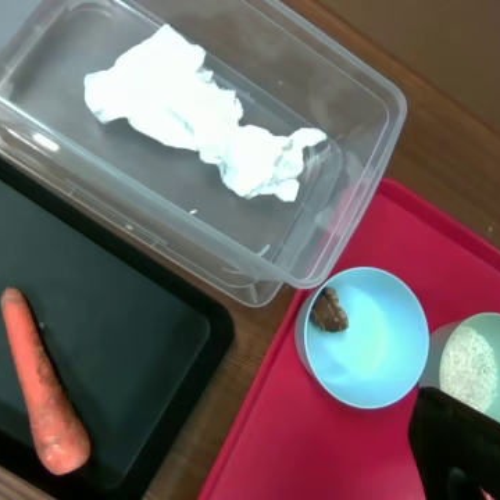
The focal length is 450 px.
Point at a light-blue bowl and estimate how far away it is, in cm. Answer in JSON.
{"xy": [365, 361], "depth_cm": 42.8}
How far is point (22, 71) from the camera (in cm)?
40.1
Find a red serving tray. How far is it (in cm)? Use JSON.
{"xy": [313, 449], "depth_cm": 41.0}
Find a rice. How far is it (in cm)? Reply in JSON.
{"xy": [467, 372], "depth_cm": 43.7}
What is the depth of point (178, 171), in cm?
41.7
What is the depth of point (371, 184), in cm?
34.0
